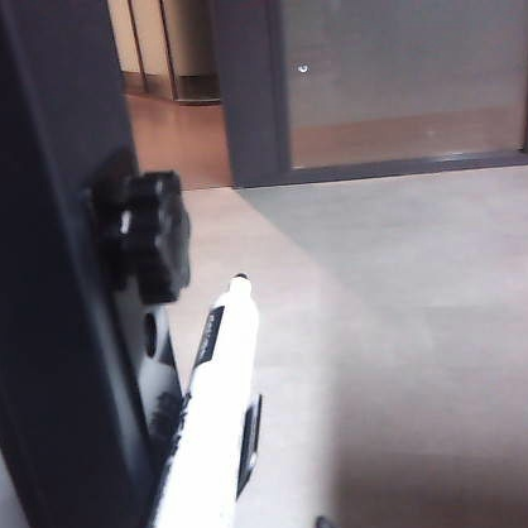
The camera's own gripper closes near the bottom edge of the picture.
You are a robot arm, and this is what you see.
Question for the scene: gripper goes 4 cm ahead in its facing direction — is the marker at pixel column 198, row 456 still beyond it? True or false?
false
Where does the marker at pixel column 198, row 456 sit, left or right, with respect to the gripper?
right
